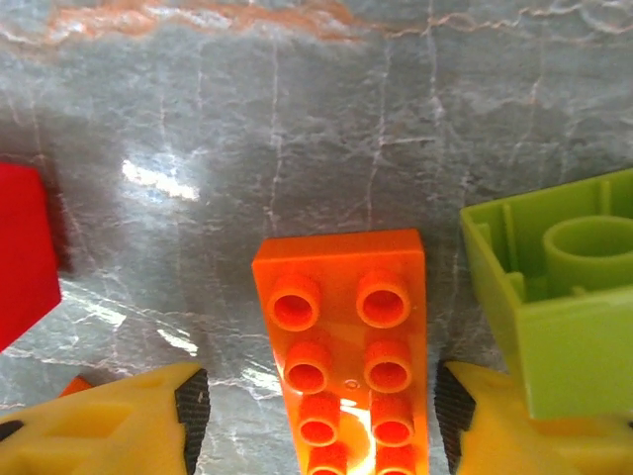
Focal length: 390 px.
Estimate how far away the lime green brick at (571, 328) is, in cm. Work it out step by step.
Physical span ≈ 3.6 cm
Edge pixels: (545, 189), (587, 414)
Span in pixels = √((587 − 545)² + (414 − 189)²) = 229 px
Distance = focal length × physical span ÷ span in pixels = 390 × 3.6 ÷ 229 = 6.1 cm
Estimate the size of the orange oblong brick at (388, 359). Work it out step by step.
Physical span ≈ 1.1 cm
Edge pixels: (388, 340), (388, 392)
Span in pixels = 392 − 340 = 52 px
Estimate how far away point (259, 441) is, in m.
0.108
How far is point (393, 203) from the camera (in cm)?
7.3
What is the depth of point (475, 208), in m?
0.070
